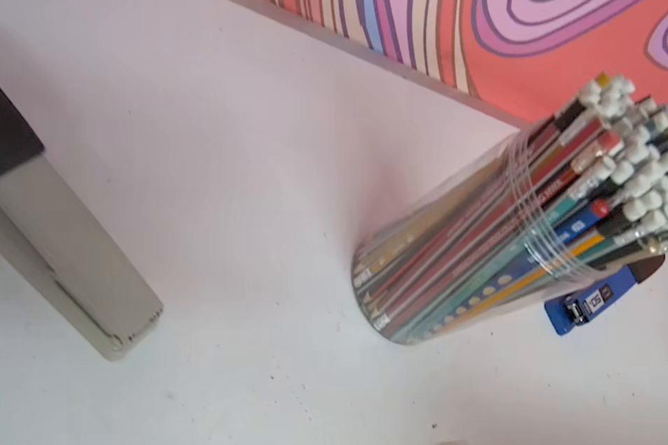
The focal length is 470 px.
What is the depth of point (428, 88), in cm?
46.7
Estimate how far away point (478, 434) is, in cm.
34.7
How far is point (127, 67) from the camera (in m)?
0.287
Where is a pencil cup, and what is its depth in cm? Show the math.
Pixel: (473, 255)
Edges: (440, 185), (517, 307)
Span in the image = √((517 − 440)² + (307 − 185)²) = 144 px
Physical span ≈ 7.6 cm
Depth = focal length × physical span / span in the image = 470 × 7.6 / 144 = 24.8 cm
